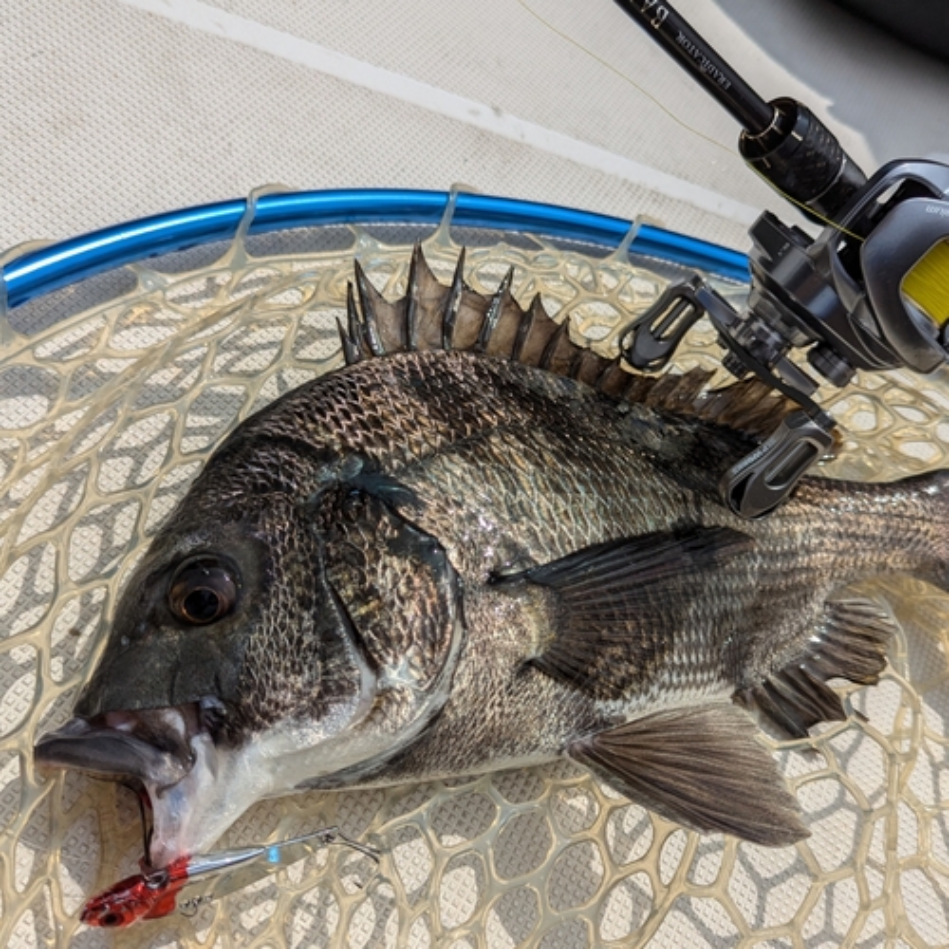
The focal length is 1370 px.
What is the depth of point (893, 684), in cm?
74.2
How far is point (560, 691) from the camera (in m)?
0.59
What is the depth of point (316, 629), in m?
0.53
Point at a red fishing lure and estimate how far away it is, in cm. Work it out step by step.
Pixel: (205, 877)
Edge pixels: (84, 915), (372, 847)
Span in the image = √((372 − 84)² + (915 − 847)²) = 296 px
Physical span ≈ 11.5 cm
Distance from the camera = focal length × physical span / span in the image = 1370 × 11.5 / 296 = 53.2 cm
